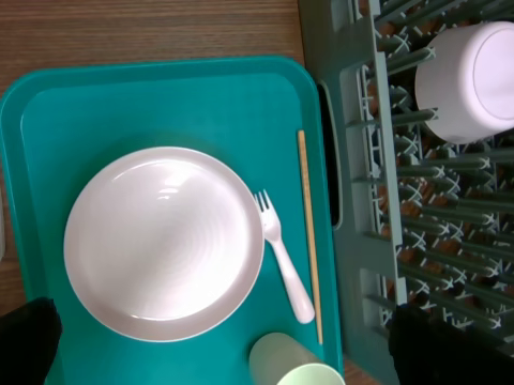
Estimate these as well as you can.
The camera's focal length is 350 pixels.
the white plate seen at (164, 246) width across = 18.6 cm
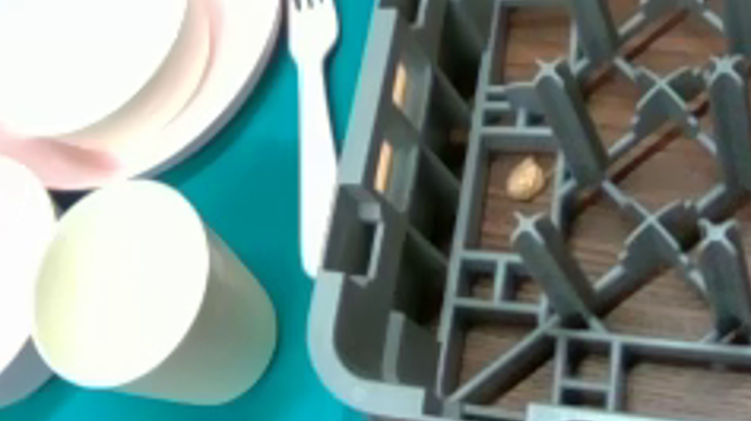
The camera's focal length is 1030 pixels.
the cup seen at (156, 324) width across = 9.1 cm
